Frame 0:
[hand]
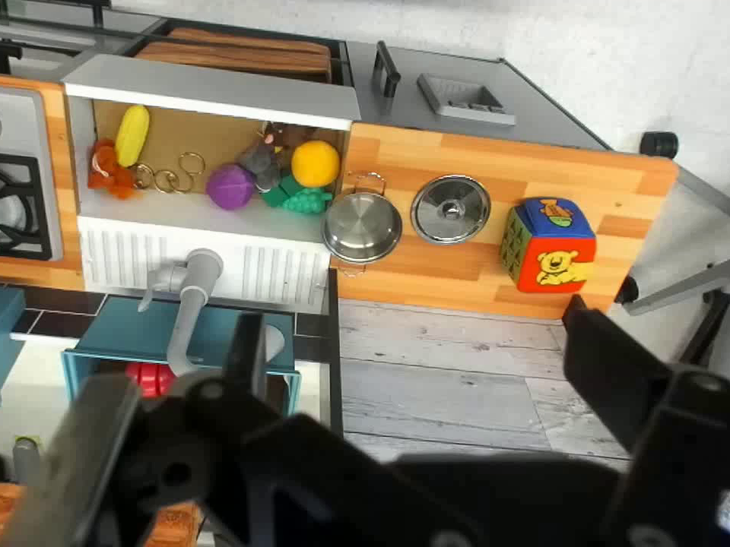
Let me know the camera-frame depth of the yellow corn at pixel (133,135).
I'd estimate 704 millimetres.
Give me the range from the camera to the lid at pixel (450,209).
It's roughly 686 millimetres from the lens.
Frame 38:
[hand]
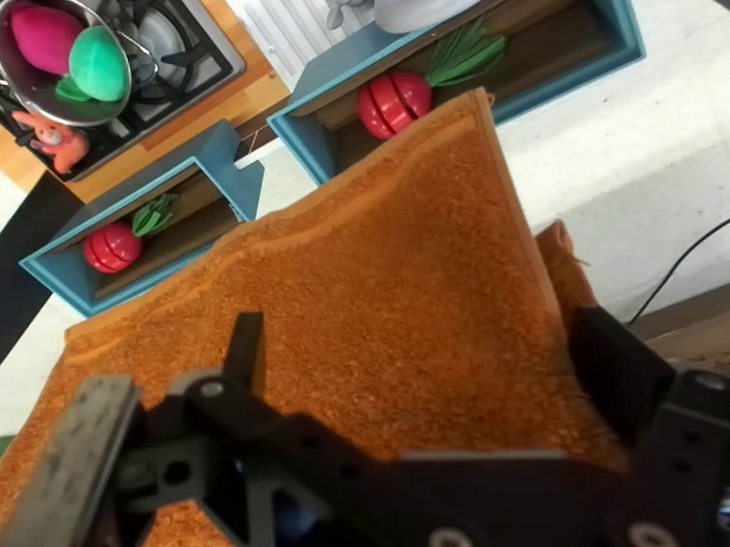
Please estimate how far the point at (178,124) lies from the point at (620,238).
I'd say 1040 millimetres.
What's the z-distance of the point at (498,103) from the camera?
Estimated at 469 millimetres.
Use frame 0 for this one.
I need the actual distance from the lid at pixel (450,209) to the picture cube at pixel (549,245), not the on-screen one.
Just about 122 millimetres.
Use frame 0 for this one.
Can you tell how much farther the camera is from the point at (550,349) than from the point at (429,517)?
Roughly 659 millimetres.
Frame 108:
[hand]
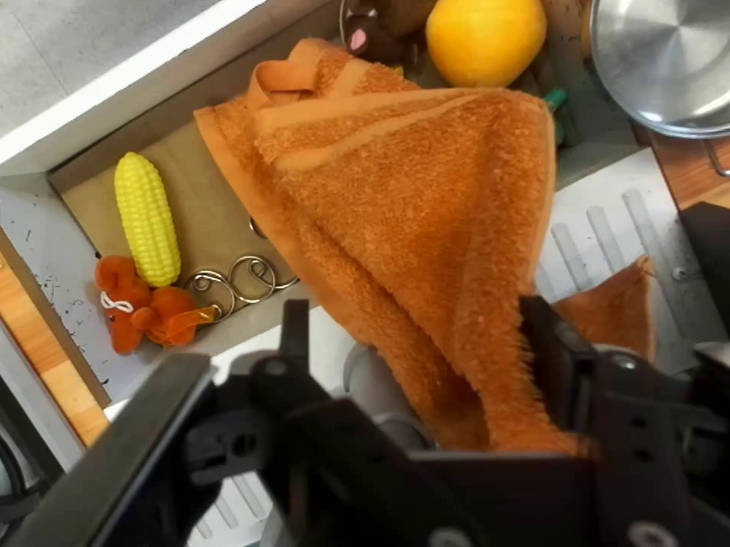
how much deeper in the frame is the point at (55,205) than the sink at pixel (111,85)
Roughly 95 millimetres.
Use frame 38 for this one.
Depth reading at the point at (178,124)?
It's 620 millimetres away.
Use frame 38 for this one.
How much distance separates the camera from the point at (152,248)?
The depth is 583 millimetres.
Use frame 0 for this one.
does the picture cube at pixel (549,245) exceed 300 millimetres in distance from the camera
Yes
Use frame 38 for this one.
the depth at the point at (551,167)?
I'd estimate 1192 millimetres.
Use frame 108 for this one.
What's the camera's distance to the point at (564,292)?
Depth: 278 millimetres.
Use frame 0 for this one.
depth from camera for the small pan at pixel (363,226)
About 682 millimetres.
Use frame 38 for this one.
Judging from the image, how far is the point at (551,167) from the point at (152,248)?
That's roughly 887 millimetres.
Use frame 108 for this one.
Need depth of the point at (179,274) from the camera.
That's 392 millimetres.
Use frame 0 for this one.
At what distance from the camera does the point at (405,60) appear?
The depth is 1002 millimetres.
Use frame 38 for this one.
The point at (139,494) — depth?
Estimated at 100 millimetres.
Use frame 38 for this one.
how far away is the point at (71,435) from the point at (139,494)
Straight line: 17 millimetres.
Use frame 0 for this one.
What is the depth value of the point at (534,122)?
It's roughly 760 millimetres from the lens.
